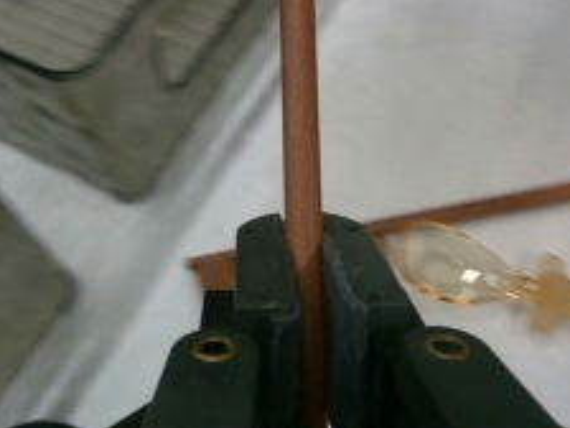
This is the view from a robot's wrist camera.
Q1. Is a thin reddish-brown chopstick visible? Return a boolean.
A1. True

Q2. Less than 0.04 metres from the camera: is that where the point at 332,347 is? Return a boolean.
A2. False

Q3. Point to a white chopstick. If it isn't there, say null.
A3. null

